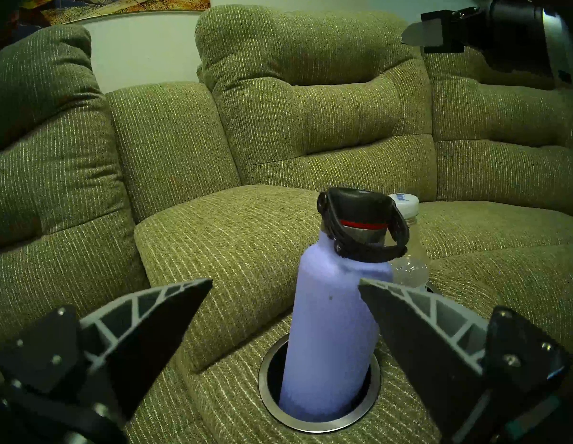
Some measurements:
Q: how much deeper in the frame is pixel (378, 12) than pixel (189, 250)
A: about 0.391 metres
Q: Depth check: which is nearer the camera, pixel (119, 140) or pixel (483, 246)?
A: pixel (483, 246)
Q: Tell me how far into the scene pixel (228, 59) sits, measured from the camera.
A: about 0.562 metres
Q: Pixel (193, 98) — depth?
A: about 0.599 metres
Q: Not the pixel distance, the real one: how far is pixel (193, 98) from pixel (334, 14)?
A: about 0.488 metres
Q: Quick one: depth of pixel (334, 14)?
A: about 0.602 metres
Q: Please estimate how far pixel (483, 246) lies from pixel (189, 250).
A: about 0.529 metres
